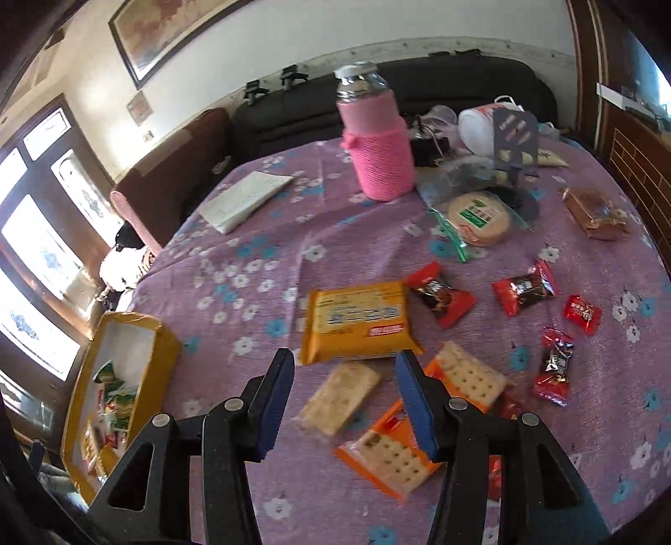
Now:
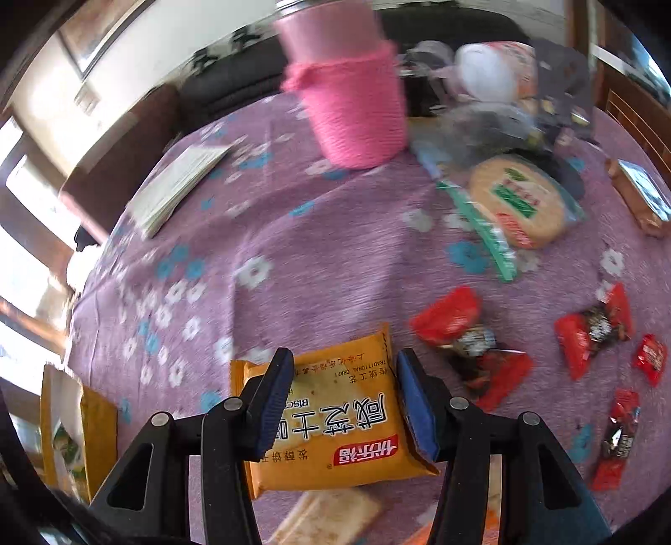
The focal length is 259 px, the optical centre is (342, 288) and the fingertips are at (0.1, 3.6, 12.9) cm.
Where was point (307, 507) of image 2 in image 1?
[334, 379]
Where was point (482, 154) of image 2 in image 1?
[461, 191]
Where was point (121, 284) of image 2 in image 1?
[203, 260]
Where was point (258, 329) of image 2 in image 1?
[315, 283]
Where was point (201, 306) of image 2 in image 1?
[274, 273]
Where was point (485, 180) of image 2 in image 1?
[457, 206]
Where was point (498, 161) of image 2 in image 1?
[470, 195]
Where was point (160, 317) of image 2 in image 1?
[238, 280]
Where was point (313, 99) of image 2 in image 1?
[357, 156]
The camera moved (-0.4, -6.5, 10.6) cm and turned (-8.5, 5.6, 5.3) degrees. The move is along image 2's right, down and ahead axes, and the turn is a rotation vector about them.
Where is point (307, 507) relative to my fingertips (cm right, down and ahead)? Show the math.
Match in image 1: (334, 379)
Lens distortion: too large to triangulate
Depth by eye ≈ 9.5 cm
Right of the camera ≈ -1.8 cm
Down from the camera ≈ 11.1 cm
From the fingertips = (right, down, depth) - fingertips = (-1.8, 11.1, 9.5) - (0.1, 3.6, 12.9) = (-1.9, 7.5, -3.4) cm
Between the fingers? no
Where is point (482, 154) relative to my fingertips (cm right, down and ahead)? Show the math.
Match in image 1: (461, 191)
Lens distortion: too large to triangulate
Depth by eye ≈ 15.3 cm
Right of the camera ≈ 10.4 cm
Down from the camera ≈ -9.9 cm
From the fingertips = (right, down, depth) - fingertips = (10.4, -9.9, 15.3) - (0.1, 3.6, 12.9) = (10.3, -13.5, 2.4) cm
Between the fingers? no
